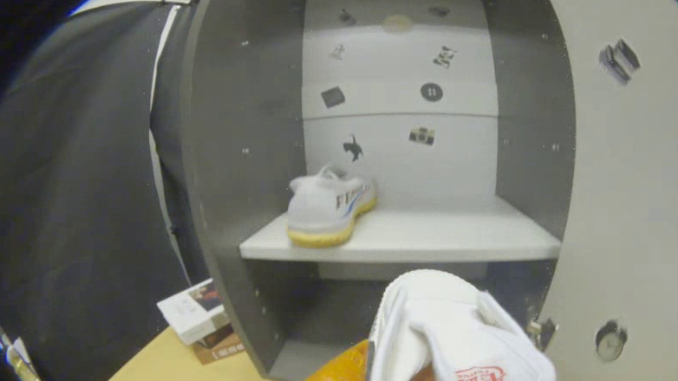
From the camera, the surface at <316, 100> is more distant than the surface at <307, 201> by 23.1 cm.
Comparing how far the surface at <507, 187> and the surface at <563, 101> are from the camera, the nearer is the surface at <563, 101>.
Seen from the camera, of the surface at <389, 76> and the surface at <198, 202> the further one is the surface at <389, 76>.
